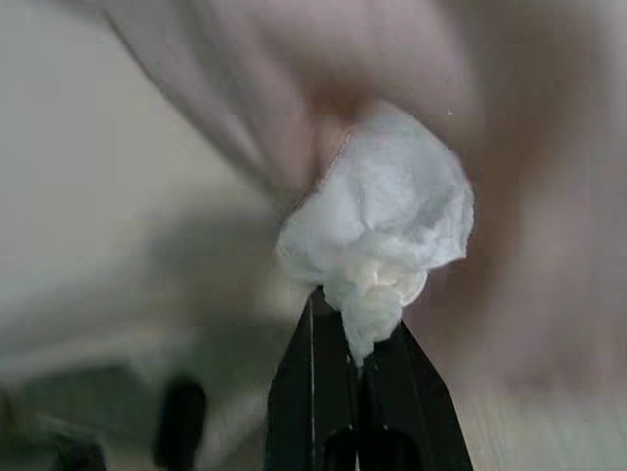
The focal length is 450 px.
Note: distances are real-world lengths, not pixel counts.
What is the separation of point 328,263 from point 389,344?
0.020 metres

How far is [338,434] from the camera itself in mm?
65

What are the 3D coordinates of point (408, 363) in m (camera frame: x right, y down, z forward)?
(0.016, 0.021, 0.073)

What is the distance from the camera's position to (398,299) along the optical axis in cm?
8.0

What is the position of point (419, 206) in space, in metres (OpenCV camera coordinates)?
(0.021, -0.006, 0.089)

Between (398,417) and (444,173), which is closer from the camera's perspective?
(398,417)

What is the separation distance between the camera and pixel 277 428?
0.066 meters

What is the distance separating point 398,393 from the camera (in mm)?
69

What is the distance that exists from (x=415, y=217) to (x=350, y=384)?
0.115 feet

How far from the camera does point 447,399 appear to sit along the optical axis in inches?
2.81

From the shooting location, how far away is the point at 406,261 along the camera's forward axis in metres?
0.084

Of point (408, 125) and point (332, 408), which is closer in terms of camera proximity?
point (332, 408)

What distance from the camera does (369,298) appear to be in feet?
0.261

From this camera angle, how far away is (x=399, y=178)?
9.1cm

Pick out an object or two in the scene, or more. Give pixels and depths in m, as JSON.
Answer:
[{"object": "crumpled white tissue wad", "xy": [386, 226], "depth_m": 0.087}]
